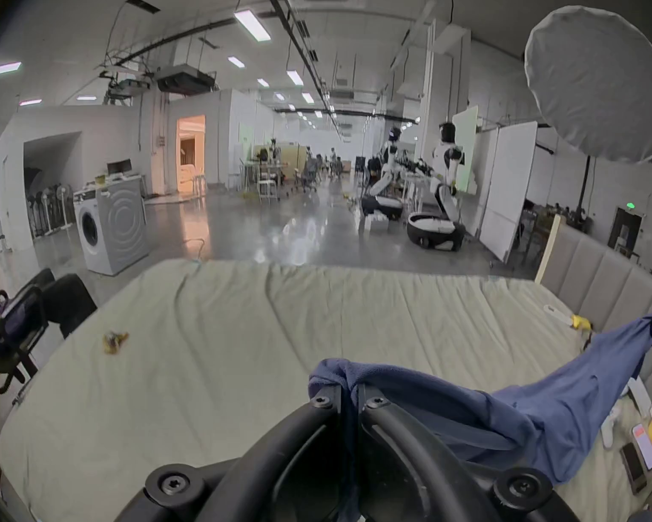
Let me check the distance from the spot at 400,323 to the spot at 480,231. Use m. Reply in plain English.
Best guess: 3.25 m.
I'd like the distance from the camera to the spot at 440,76. Use m. Reply in plain English.
4.30 m.
Taking the spot at 480,231 as the reference, how far behind it is the spot at 288,88 in depth (m)? Reply in plain English.
Approximately 3.14 m.
Could you check if the spot at 437,218 is closer to the camera than 5 m? (yes/no)
Yes
